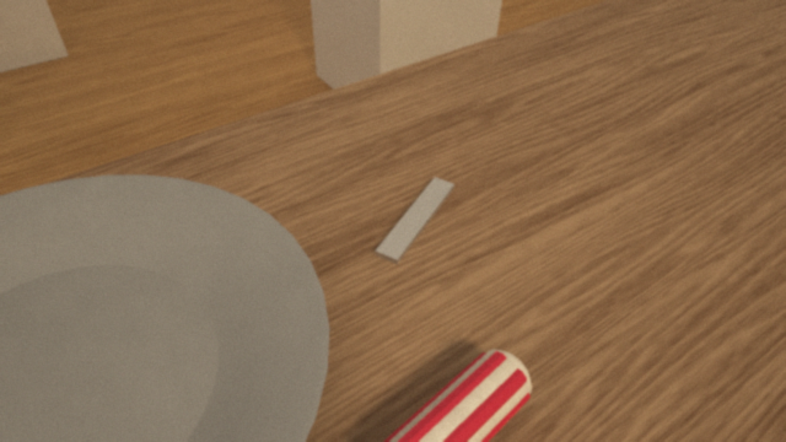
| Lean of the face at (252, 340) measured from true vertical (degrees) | 70 |
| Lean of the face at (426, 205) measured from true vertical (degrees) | 89 |
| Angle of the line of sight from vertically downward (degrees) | 47 |
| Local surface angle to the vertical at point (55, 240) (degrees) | 68 |
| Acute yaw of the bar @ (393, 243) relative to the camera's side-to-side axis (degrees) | 61 |
